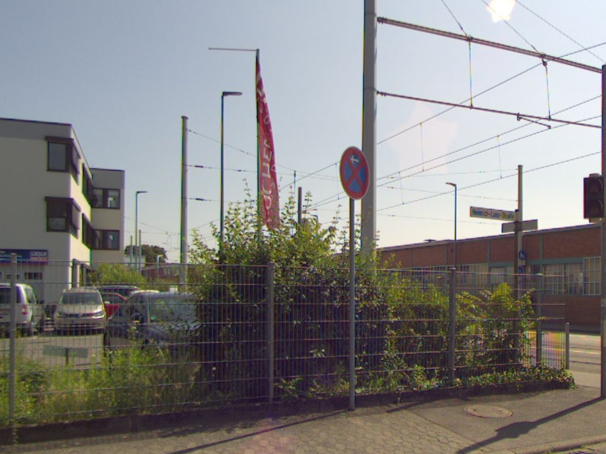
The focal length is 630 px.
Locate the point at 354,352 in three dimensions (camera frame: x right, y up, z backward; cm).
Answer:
(67, -157, -805)

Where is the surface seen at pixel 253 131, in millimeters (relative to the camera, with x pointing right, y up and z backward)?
(-1274, 2418, -17283)

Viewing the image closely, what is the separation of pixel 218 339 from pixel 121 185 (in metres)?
52.2

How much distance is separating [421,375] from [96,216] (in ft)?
173

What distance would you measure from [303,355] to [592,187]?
437 centimetres

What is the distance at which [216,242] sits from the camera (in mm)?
8705

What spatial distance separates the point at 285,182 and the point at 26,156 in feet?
115

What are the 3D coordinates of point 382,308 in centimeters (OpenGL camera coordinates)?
(111, -108, -864)

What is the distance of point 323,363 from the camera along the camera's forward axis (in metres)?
7.50

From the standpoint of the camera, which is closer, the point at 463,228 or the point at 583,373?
the point at 583,373

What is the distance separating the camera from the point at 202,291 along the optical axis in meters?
8.32

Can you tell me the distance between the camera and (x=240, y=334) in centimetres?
756

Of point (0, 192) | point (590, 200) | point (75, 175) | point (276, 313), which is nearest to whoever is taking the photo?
point (276, 313)

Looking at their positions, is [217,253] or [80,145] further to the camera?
[80,145]

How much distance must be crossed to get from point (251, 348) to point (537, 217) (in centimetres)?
3214

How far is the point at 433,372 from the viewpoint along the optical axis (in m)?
7.82

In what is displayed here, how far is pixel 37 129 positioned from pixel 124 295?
36.0 metres

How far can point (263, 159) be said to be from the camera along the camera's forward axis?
17.9 meters

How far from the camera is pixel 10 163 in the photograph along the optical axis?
39.0 m

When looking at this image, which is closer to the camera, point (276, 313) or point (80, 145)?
point (276, 313)

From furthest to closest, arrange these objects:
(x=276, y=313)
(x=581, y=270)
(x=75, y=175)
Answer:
1. (x=75, y=175)
2. (x=581, y=270)
3. (x=276, y=313)

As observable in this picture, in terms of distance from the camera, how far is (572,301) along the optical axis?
109 feet

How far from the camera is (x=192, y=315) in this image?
26.8ft
